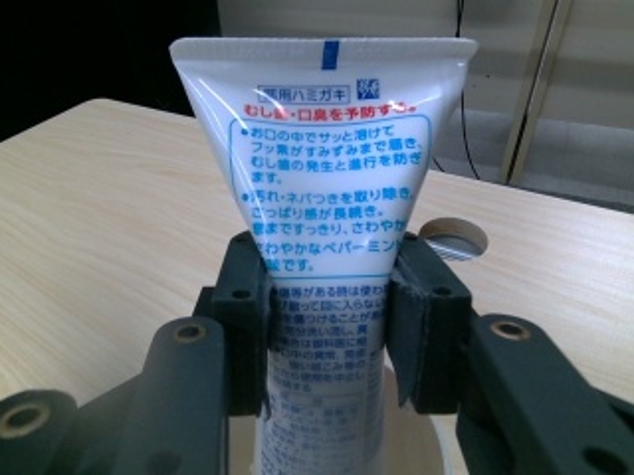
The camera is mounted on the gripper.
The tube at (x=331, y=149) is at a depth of 3 inches.
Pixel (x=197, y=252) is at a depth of 13 inches.
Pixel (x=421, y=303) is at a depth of 3 inches.
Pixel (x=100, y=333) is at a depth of 11 inches.
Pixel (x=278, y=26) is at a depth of 54 inches.
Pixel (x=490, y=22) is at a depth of 45 inches.
